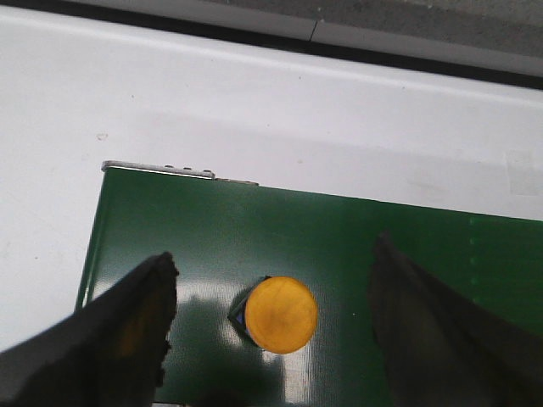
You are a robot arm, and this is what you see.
Operator: Less than 0.9 m between the lens and point <467, 95>?
Robot: yes
Operator: Less than 0.16 m between the lens and point <13, 54>?
Robot: no
Operator: Less than 0.1 m between the lens and point <269, 367>?
Robot: no
Operator: Less than 0.6 m between the lens and point <277, 209>?
Robot: yes
Operator: Less than 0.18 m between the lens and point <25, 292>?
Robot: no
Operator: Less than 0.7 m between the lens and point <257, 73>?
Robot: yes
Operator: What is the direct line distance between point <269, 367> and point <25, 292>? In meters, please.
Robot: Estimated: 0.201 m.
